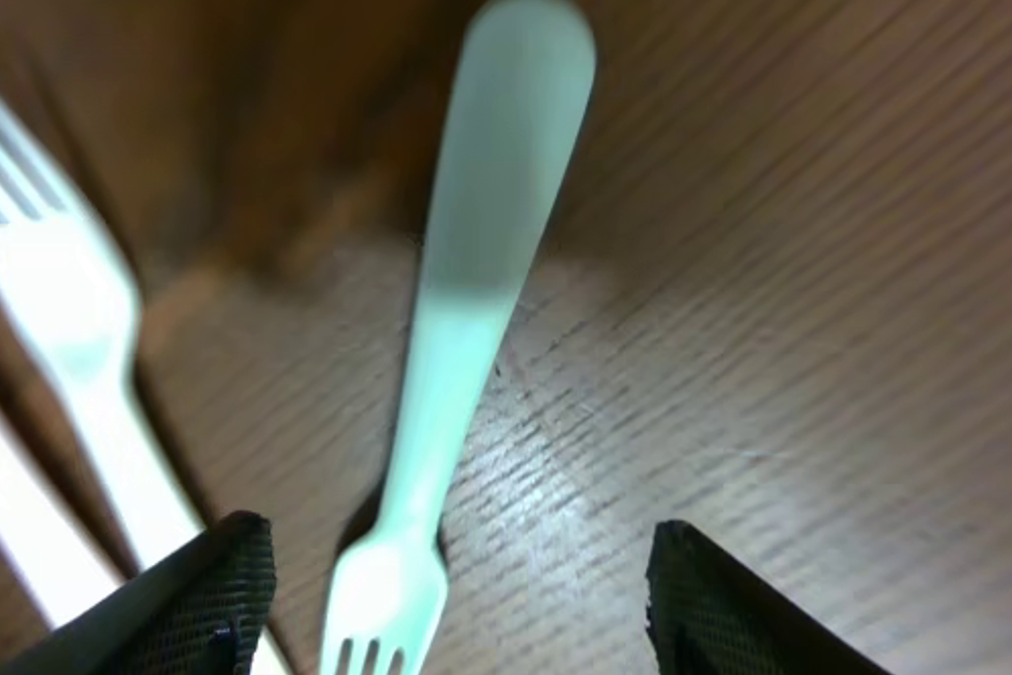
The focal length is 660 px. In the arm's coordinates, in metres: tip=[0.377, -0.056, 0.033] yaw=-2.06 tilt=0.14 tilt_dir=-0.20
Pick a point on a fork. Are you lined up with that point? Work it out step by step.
Fork: at (59, 310)
Going straight down, the gripper lands at: (466, 433)
Error right in the picture ≈ -0.083 m
Error up in the picture ≈ 0.025 m
Picture right, in the arm's axes = (cos(yaw), sin(yaw)) = (cos(-2.06), sin(-2.06)) = (-0.470, -0.883)
Picture up, in the arm's axes = (-sin(yaw), cos(yaw)) = (0.883, -0.470)
Move = error right × picture right + error up × picture up = -0.083 × (-0.470, -0.883) + 0.025 × (0.883, -0.470) = (0.061, 0.062) m
New position = tip + move = (0.377, -0.056) + (0.061, 0.062) = (0.438, 0.006) m
Distance to move = √(0.061² + 0.062²) = 0.087 m
Lined up (within 0.02 m)? 0.087 ≥ 0.02, so no
